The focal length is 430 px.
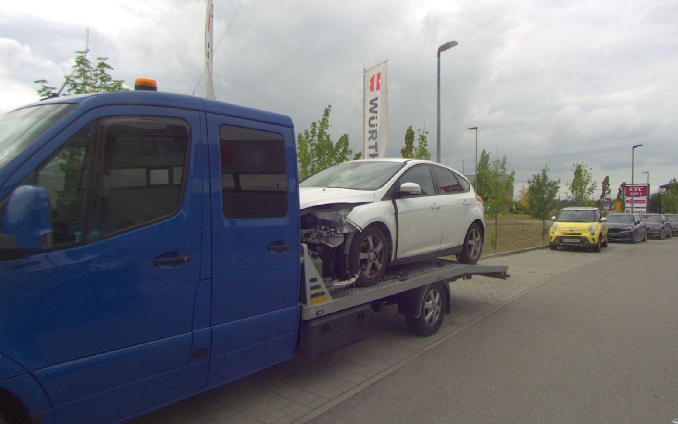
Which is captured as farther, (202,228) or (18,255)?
(202,228)

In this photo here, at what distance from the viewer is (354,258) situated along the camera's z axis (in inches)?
166

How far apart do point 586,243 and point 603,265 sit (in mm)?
5244

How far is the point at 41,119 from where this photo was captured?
226cm

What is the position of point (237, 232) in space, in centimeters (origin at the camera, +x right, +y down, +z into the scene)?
(-72, 14, 306)

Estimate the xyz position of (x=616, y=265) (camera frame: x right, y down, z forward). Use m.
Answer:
(7.38, 1.38, 11.57)

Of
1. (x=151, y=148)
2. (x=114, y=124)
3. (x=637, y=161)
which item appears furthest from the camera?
(x=637, y=161)

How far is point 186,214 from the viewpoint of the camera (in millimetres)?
2758

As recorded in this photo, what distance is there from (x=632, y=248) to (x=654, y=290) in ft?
35.4

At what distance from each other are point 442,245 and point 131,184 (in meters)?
4.12

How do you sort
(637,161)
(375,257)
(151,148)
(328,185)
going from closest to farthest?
(151,148), (375,257), (328,185), (637,161)

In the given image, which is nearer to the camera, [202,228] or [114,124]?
[114,124]

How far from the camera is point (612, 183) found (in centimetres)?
6093

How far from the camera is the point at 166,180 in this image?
2.68 metres

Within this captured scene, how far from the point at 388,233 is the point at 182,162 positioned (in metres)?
2.58

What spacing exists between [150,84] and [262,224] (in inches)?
46.3

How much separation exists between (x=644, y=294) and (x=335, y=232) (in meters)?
6.62

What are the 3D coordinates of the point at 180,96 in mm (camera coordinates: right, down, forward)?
(-1037, -723, 2821)

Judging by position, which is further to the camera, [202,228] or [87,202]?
[202,228]

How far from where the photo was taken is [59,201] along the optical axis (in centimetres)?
220

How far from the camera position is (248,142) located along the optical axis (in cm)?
315

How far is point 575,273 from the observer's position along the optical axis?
10.3 m

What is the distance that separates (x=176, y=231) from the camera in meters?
2.70
